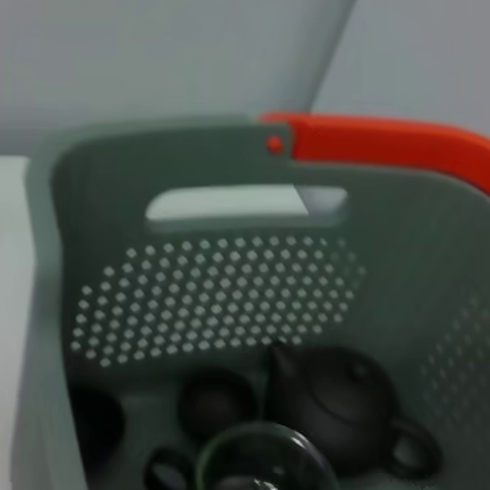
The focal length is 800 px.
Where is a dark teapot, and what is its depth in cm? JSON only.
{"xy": [333, 395], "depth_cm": 43.6}
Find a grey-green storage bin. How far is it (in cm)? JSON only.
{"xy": [456, 270], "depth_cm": 43.1}
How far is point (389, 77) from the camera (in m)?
0.576
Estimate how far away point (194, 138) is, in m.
0.356
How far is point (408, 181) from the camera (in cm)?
41.3
